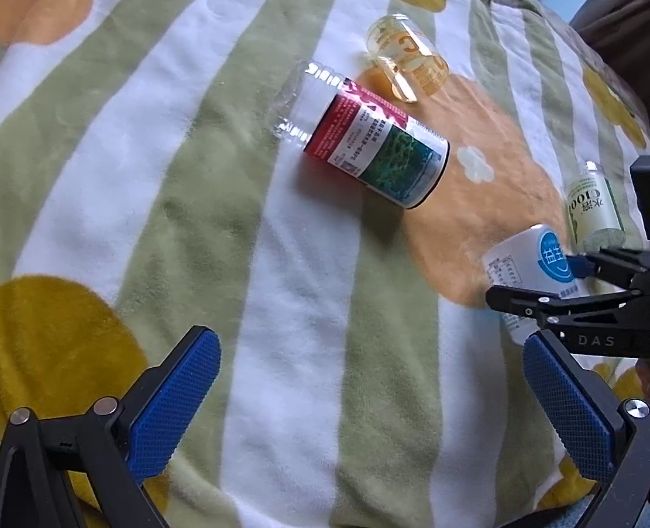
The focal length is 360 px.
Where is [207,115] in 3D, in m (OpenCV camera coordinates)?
(-0.082, -0.098, 0.221)

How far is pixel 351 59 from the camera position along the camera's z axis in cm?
31.9

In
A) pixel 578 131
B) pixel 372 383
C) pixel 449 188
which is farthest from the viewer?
pixel 578 131

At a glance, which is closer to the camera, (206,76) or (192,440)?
(192,440)

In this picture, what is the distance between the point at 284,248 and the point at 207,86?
133 mm

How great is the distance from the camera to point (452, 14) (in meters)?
0.46

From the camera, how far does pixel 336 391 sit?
0.691ft

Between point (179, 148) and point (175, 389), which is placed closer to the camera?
point (175, 389)

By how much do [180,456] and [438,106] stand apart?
38.5cm

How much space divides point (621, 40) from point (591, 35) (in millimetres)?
136

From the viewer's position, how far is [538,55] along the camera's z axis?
0.52 m

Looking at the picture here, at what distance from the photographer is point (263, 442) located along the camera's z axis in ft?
0.62

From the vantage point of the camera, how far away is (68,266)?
0.547 ft

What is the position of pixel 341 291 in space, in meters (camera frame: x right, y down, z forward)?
(0.011, 0.017, 0.229)

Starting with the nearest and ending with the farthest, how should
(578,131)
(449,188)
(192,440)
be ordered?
(192,440) < (449,188) < (578,131)

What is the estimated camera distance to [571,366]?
0.08 meters

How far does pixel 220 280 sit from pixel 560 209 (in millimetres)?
396

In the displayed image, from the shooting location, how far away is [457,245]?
0.885 feet

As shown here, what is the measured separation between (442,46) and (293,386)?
1.519ft

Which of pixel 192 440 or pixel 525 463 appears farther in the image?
pixel 525 463

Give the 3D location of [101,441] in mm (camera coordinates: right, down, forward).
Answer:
(-49, 38, 60)

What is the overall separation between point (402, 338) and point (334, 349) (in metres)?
0.05

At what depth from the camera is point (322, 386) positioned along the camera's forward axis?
8.23 inches
